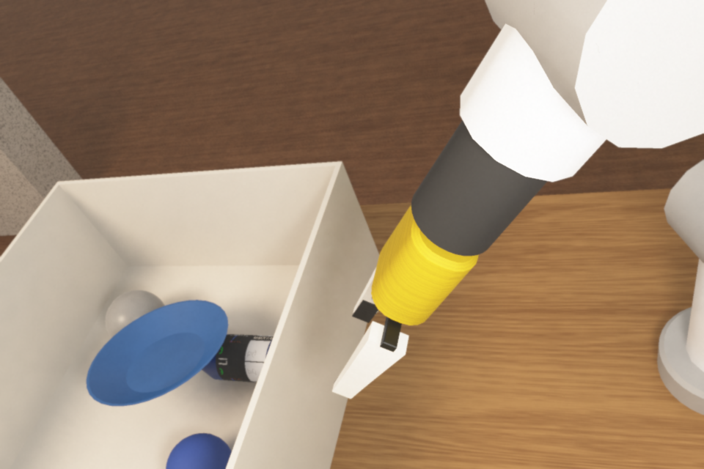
Q: Find out if pixel [29, 418] is farther than 120 cm from the camera
A: no
Q: What depth does the camera see the plate at [157, 352] at? Measure in centimeters.
A: 70.9
Q: Tell me which of pixel [133, 58] and pixel [313, 212] is more distant from the lens.
A: pixel [133, 58]
Q: Please tell me the depth of pixel [204, 406] as seen from the camera. Measure in centimeters.
A: 70.9
